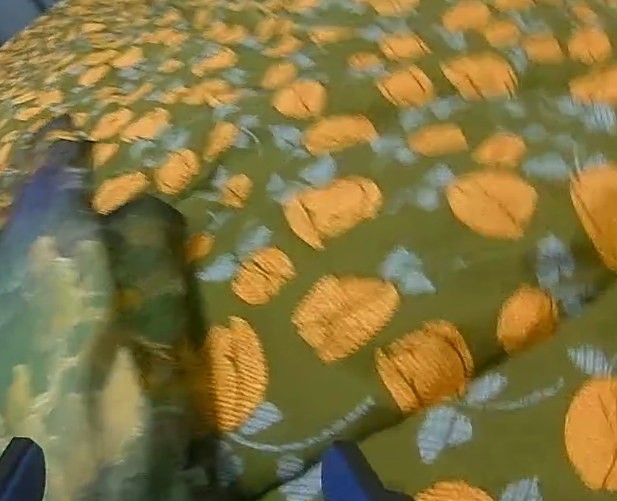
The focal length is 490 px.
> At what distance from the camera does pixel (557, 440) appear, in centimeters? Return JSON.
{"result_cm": 11.6}
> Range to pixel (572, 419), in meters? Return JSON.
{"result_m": 0.119}
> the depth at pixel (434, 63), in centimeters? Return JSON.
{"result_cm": 29.6}
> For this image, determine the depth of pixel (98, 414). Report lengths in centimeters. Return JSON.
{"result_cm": 12.8}
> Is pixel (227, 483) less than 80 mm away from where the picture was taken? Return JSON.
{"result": false}
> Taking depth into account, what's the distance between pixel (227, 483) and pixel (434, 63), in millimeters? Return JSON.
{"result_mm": 272}
